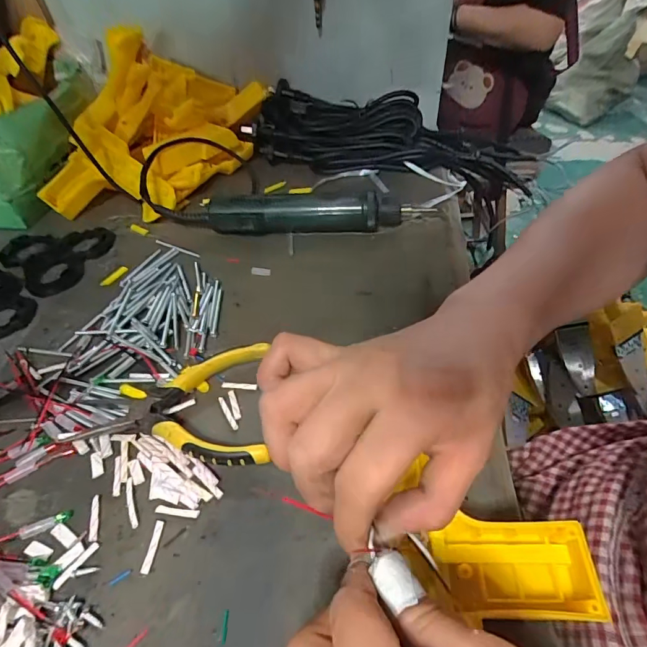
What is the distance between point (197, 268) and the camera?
0.43 m

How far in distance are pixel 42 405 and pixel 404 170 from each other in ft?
1.54

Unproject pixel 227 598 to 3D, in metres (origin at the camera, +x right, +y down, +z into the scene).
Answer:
(-0.052, 0.149, 0.226)

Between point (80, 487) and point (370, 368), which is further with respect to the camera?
point (80, 487)

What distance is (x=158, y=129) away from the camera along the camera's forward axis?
21.90 inches

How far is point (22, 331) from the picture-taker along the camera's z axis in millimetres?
384

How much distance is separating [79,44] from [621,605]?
0.81 metres

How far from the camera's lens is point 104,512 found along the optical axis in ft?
0.87

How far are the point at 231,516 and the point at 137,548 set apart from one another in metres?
0.06

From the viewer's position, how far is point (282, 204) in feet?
1.47

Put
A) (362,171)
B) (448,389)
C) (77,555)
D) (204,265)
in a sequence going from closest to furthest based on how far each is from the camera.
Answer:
(448,389) → (77,555) → (204,265) → (362,171)

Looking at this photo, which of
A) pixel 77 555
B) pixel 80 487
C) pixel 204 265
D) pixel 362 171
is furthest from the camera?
pixel 362 171

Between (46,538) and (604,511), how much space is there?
1.188 ft

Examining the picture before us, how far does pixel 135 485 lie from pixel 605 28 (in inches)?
113.37

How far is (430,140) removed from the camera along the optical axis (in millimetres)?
585

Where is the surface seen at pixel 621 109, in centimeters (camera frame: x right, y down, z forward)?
(159.6, -114.5, 224.0)

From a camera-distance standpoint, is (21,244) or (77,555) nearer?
(77,555)

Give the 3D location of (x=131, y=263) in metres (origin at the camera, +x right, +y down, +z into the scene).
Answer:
(-0.207, -0.064, 0.451)

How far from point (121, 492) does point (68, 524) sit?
3.3cm

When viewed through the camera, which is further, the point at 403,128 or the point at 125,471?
the point at 403,128

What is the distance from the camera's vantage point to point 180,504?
26.2cm

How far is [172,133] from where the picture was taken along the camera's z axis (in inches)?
22.13

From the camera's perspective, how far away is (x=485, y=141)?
3.518 ft
